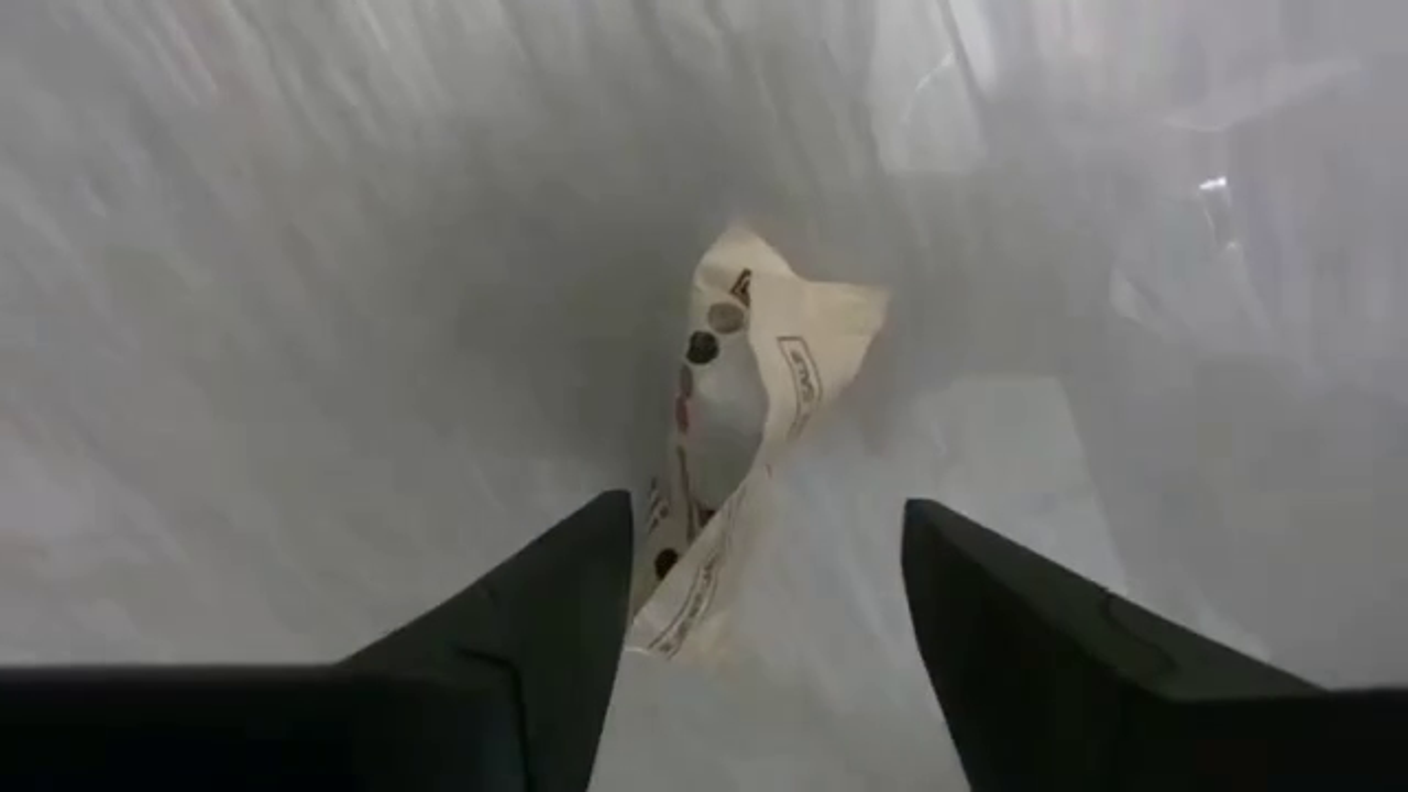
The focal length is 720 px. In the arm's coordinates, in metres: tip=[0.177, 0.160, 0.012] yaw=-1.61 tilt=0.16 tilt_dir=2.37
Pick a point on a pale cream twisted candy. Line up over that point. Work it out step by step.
Pale cream twisted candy: at (727, 430)
Where the gripper would land: (779, 467)
Gap right in the picture ≈ -0.008 m
Gap up in the picture ≈ 0.018 m
Picture right, in the arm's axes = (cos(yaw), sin(yaw)) = (cos(-1.61), sin(-1.61)) = (-0.039, -0.999)
Picture up, in the arm's axes = (-sin(yaw), cos(yaw)) = (0.999, -0.039)
Move = gap right × picture right + gap up × picture up = -0.008 × (-0.039, -0.999) + 0.018 × (0.999, -0.039) = (0.018, 0.007) m
Target = tip + move = (0.177, 0.160) + (0.018, 0.007) = (0.195, 0.167) m
Distance to move = √(0.018² + 0.007²) = 0.019 m
Lined up to begin with (within 0.02 m)? 0.019 < 0.02, so yes
